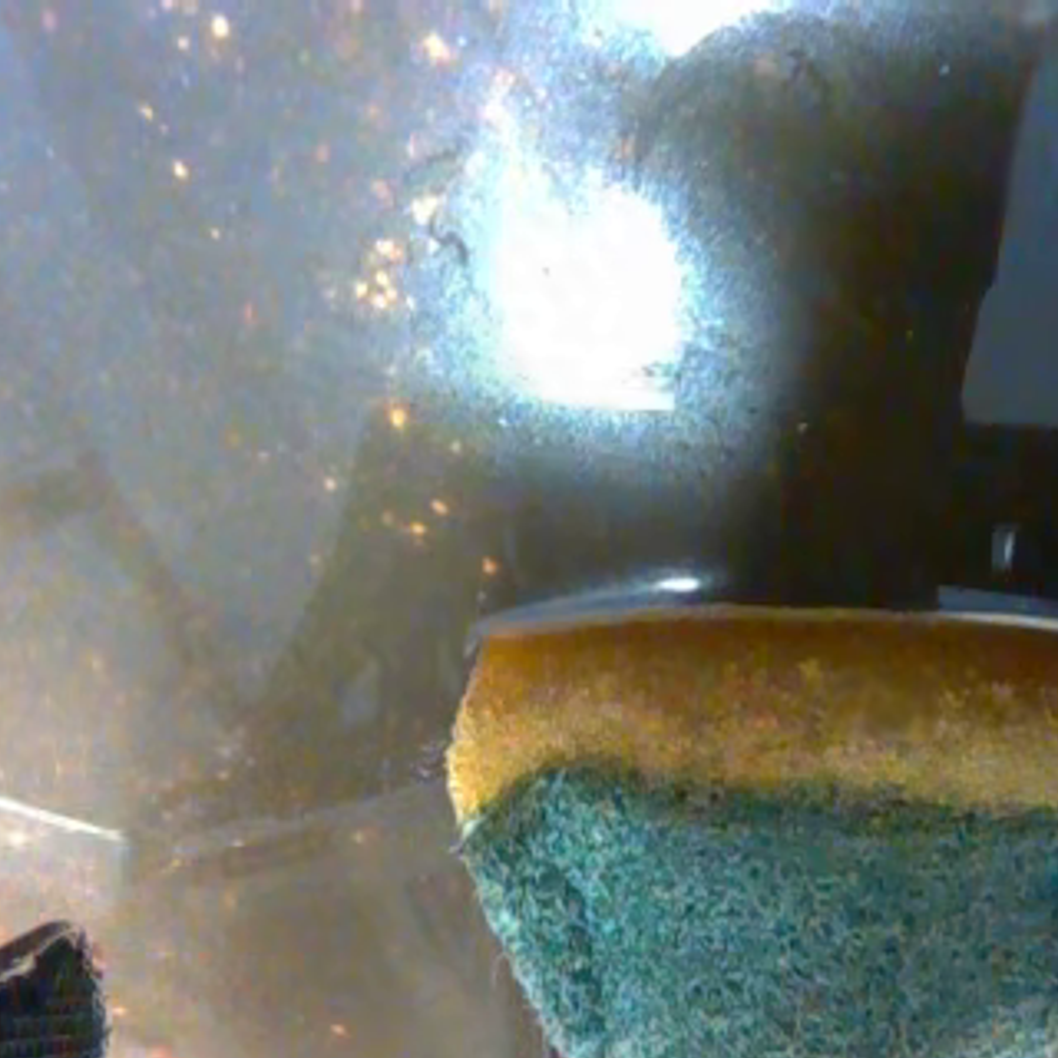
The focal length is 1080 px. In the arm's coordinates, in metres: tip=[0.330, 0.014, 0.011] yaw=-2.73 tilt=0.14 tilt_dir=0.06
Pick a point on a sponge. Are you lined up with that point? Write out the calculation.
Sponge: pixel (824, 814)
Going straight down, the gripper lands at: (609, 985)
Gap right in the picture ≈ 0.016 m
Gap up in the picture ≈ 0.025 m
Picture right, in the arm's axes = (cos(yaw), sin(yaw)) = (cos(-2.73), sin(-2.73)) = (-0.916, -0.400)
Picture up, in the arm's axes = (-sin(yaw), cos(yaw)) = (0.400, -0.916)
Move = gap right · picture right + gap up · picture up = 0.016 · (-0.916, -0.400) + 0.025 · (0.400, -0.916) = (-0.005, -0.029) m
Target = tip + move = (0.330, 0.014) + (-0.005, -0.029) = (0.325, -0.015) m
Distance to move = √((-0.005)² + (-0.029)²) = 0.029 m
Lined up (within 0.02 m)? 0.029 ≥ 0.02, so no
